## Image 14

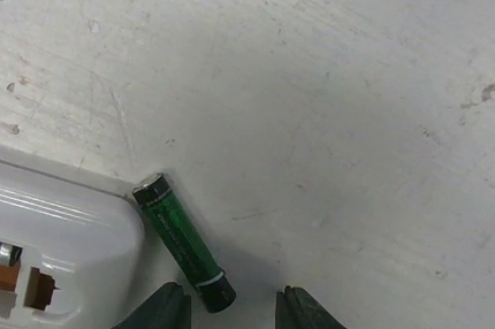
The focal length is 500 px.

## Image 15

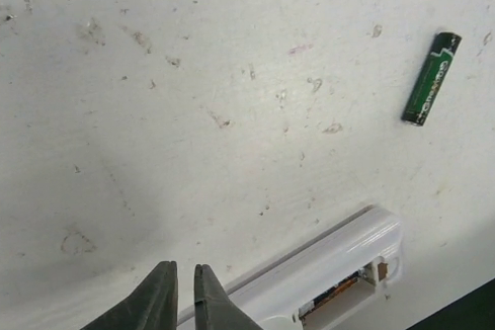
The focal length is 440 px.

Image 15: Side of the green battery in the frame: right.
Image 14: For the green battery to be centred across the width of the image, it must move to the right.
